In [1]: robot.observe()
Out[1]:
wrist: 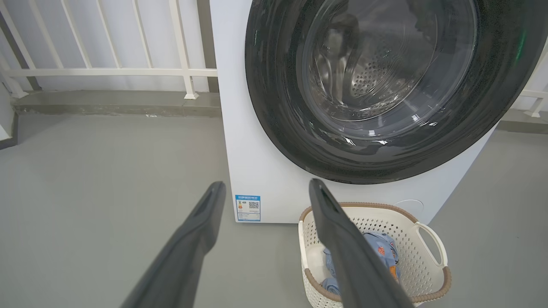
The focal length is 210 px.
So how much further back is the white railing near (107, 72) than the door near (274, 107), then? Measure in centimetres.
71.9
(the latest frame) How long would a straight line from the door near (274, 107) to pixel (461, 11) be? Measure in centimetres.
33.3
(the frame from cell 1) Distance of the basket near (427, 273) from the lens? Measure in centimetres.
42.6
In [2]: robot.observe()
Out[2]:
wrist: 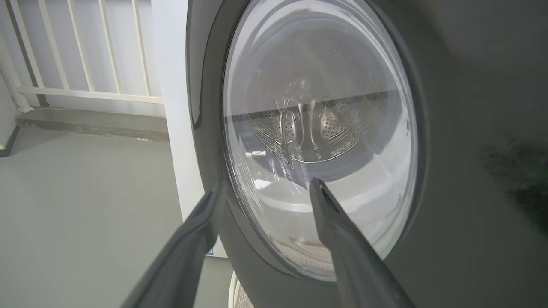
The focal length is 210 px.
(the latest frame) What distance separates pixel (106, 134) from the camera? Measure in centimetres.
119.6
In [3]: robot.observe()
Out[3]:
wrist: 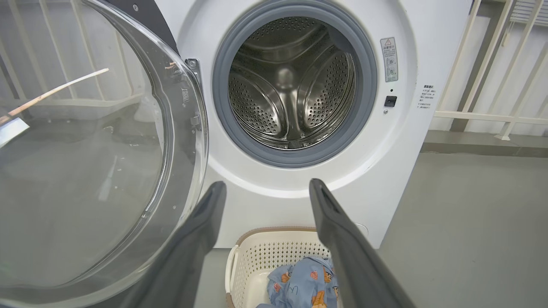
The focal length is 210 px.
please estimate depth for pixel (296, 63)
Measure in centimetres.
67.5
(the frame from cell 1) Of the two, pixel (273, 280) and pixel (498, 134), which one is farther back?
pixel (498, 134)
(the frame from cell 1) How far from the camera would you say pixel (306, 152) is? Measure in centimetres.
42.9
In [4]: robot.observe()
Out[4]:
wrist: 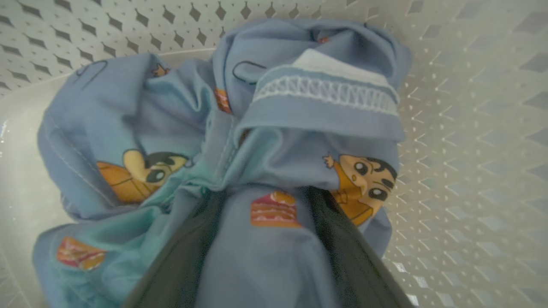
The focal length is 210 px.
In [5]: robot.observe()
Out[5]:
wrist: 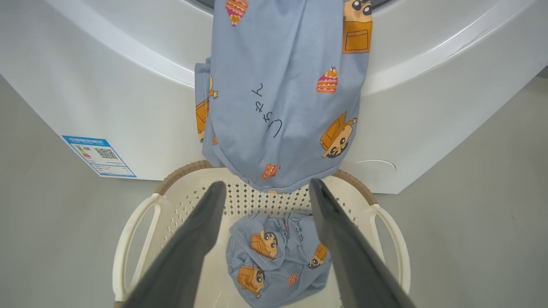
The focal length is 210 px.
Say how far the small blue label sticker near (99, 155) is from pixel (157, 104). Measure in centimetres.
16.9
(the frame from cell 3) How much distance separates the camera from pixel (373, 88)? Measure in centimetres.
41.5
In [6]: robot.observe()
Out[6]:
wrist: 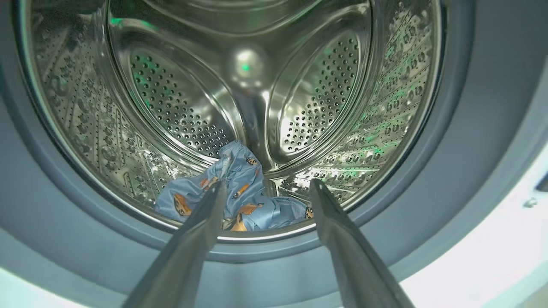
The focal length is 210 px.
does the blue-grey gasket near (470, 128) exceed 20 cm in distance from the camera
no
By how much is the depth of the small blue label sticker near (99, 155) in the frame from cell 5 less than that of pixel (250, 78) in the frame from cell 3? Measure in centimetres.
38.7
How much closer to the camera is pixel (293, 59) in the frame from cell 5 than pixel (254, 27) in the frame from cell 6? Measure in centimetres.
15.4
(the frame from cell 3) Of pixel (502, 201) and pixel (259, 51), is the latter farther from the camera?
no
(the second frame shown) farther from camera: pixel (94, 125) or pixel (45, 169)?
pixel (94, 125)
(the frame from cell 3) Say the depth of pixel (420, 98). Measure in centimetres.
40.7
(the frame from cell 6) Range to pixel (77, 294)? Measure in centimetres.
11.8
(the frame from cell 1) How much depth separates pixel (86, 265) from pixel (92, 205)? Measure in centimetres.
15.2
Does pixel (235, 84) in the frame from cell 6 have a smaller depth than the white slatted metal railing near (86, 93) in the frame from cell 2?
yes
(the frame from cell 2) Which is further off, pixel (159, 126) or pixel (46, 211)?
pixel (159, 126)
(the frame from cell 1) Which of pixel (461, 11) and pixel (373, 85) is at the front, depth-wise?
pixel (461, 11)
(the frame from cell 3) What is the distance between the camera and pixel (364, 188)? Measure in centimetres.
50.4
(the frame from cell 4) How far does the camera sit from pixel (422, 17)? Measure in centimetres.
12.9
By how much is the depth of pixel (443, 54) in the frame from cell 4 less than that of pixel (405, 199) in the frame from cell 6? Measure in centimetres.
3.4
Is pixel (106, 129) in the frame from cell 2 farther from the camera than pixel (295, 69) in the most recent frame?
yes
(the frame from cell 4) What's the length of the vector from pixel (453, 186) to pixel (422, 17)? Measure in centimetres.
11.9
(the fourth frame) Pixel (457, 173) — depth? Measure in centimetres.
15.1
